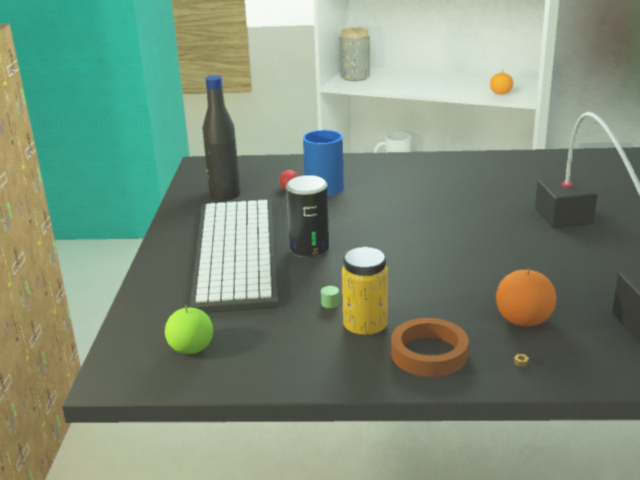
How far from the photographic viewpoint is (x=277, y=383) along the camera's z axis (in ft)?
3.50

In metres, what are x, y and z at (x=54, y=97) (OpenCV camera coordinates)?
(-0.839, -0.451, 2.619)

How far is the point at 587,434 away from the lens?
6.217ft

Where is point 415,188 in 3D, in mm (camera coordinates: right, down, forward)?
(184, -99, 1593)

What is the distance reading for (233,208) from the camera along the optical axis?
1.50m

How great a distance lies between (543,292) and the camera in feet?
3.69

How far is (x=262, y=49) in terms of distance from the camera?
5.03 metres

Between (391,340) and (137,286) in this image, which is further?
(137,286)

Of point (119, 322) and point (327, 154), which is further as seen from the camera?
point (327, 154)

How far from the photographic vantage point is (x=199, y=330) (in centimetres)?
110.4

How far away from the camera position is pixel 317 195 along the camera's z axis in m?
1.31

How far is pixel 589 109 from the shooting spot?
2.60 m

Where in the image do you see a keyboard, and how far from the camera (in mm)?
(235, 258), 1341 mm

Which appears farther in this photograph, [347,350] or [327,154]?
[327,154]

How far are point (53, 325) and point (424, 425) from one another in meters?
0.89

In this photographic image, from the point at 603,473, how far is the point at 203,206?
1.03 m

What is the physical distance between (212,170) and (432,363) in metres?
0.67

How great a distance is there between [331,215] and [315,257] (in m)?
0.16
